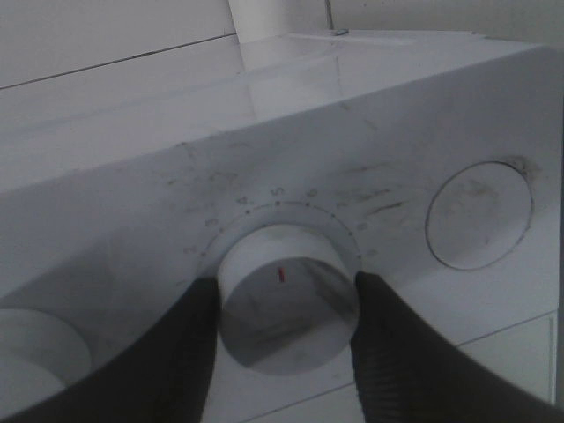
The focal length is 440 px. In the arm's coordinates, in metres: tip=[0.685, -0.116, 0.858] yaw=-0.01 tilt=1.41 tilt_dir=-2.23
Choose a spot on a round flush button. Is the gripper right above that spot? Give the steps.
Round flush button: at (480, 216)
Going straight down, the gripper lands at: (282, 308)
Offset right in the image ≈ -0.011 m, after correcting for the viewing angle (in raw pixels, the point is right of the landing spot)
Offset up in the image ≈ -0.006 m, after correcting for the viewing angle (in raw pixels, the point is above the landing spot)
Image right, in the arm's axes = (cos(yaw), sin(yaw)) = (cos(-0.01), sin(-0.01)) = (1.000, -0.010)
Image up, in the arm's axes = (-sin(yaw), cos(yaw)) = (0.010, 1.000)
Move = offset right × image right + offset up × image up = -0.011 × (1.000, -0.010) + (-0.006) × (0.010, 1.000) = (-0.011, -0.006) m
Target = tip + move = (0.685, -0.116) + (-0.011, -0.006) = (0.674, -0.122) m
Length of the move = √((-0.011)² + (-0.006)²) = 0.013 m
Lined up (within 0.02 m)? 0.013 < 0.02, so yes
